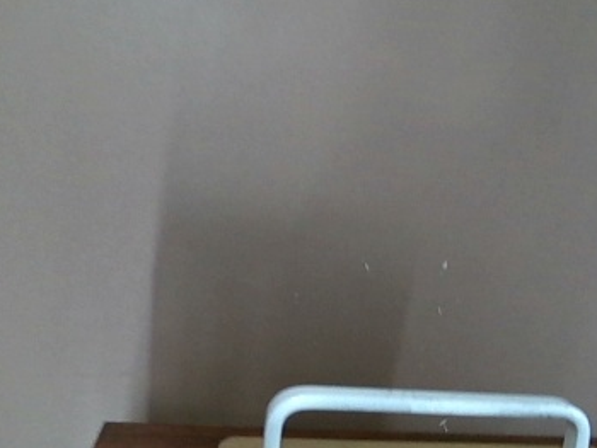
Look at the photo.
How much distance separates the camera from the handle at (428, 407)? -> around 30.1 centimetres
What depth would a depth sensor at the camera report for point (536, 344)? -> around 46.3 centimetres
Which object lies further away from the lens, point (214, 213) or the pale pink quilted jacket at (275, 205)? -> No pale pink quilted jacket in view, so I can't say.
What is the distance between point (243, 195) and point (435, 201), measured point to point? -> around 12.7 centimetres
